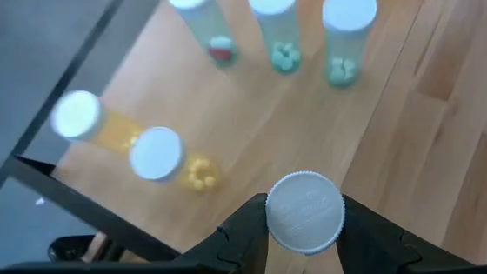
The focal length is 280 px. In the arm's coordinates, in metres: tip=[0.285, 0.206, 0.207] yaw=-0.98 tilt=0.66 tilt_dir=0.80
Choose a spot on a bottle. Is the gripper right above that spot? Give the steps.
Bottle: pixel (303, 213)
Going straight down, the gripper lands at: (306, 208)
Offset right in the image: about 0.000 m
Offset up in the image: about -0.004 m
Image right, in the arm's axes = (cos(yaw), sin(yaw)) = (cos(-0.98), sin(-0.98)) = (0.557, -0.830)
Image up, in the arm's axes = (-sin(yaw), cos(yaw)) = (0.830, 0.557)
Move = offset right * image right + offset up * image up = 0.000 * (0.557, -0.830) + (-0.004) * (0.830, 0.557) = (-0.003, -0.002) m
Goal = tip + move = (0.285, 0.206) + (-0.003, -0.002) = (0.282, 0.204) m
Distance to move = sqrt((-0.003)^2 + (-0.002)^2) = 0.004 m
Lined up (within 0.02 m)? 0.004 < 0.02, so yes
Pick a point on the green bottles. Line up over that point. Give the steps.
Green bottles: pixel (349, 21)
Going straight down, the gripper lands at: (306, 208)
Offset right in the image: about 0.023 m
Offset up in the image: about 0.092 m
Image right, in the arm's axes = (cos(yaw), sin(yaw)) = (cos(-0.98), sin(-0.98)) = (0.557, -0.830)
Image up, in the arm's axes = (-sin(yaw), cos(yaw)) = (0.830, 0.557)
Move = offset right * image right + offset up * image up = 0.023 * (0.557, -0.830) + 0.092 * (0.830, 0.557) = (0.089, 0.032) m
Goal = tip + move = (0.285, 0.206) + (0.089, 0.032) = (0.374, 0.238) m
Distance to move = sqrt(0.089^2 + 0.032^2) = 0.095 m
Already lined up (within 0.02 m)? 0.095 >= 0.02, so no
